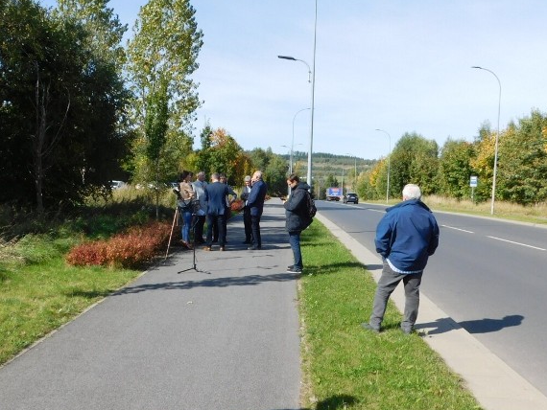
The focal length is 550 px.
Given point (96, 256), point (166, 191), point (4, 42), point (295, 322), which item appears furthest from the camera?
point (166, 191)

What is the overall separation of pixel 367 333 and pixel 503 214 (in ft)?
111

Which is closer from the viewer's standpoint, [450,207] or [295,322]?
[295,322]

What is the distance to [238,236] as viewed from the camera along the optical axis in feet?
56.6

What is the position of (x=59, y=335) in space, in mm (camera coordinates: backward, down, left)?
(-5738, 1406, 2305)

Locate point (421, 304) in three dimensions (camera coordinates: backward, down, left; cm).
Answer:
(-799, 142, -211)

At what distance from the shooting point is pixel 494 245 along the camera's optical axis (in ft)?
53.7

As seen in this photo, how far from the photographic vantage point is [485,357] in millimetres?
5446

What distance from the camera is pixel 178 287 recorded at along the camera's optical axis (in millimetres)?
8590

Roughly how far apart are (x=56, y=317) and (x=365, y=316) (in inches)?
148

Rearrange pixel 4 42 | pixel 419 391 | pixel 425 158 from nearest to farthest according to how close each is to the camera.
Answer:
pixel 419 391 < pixel 4 42 < pixel 425 158

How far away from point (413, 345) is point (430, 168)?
63.6 m

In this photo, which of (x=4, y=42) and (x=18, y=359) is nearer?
(x=18, y=359)

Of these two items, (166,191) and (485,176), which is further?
(485,176)

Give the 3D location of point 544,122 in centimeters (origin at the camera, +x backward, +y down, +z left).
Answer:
(-4126, -608, -1973)

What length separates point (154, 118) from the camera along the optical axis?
55.3ft

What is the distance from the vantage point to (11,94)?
1587cm

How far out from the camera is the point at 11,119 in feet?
51.9

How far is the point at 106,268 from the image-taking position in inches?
393

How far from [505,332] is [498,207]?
37942mm

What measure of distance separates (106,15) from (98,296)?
2505cm

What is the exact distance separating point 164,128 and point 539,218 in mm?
23354

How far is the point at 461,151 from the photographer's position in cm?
5486
